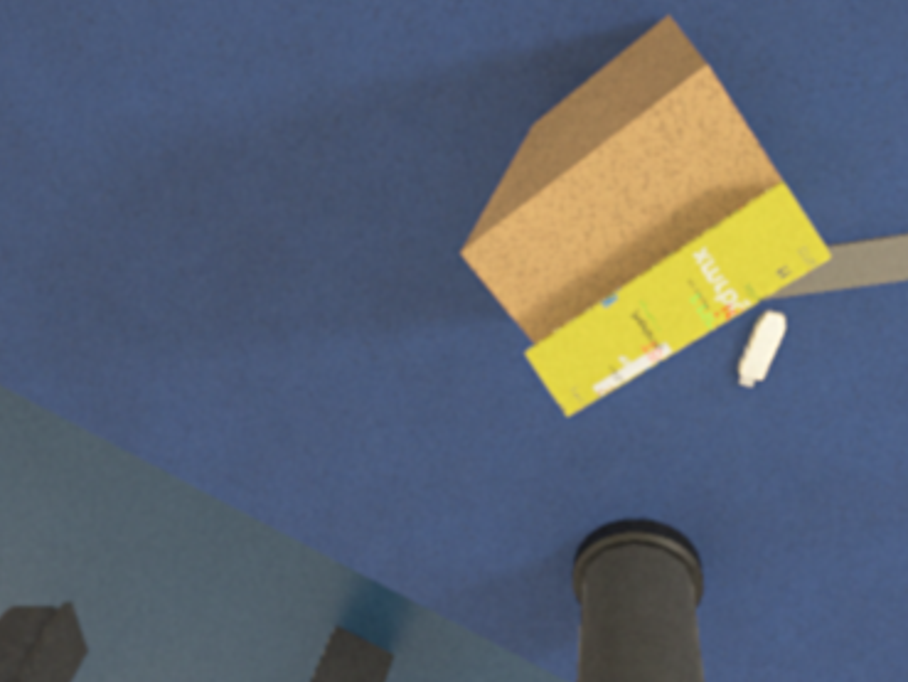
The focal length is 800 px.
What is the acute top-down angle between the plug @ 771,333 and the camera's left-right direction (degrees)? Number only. 79
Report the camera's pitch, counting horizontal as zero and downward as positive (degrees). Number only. 63
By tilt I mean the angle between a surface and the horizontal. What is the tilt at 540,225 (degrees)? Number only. 0
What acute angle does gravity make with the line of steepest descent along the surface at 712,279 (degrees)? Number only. 74
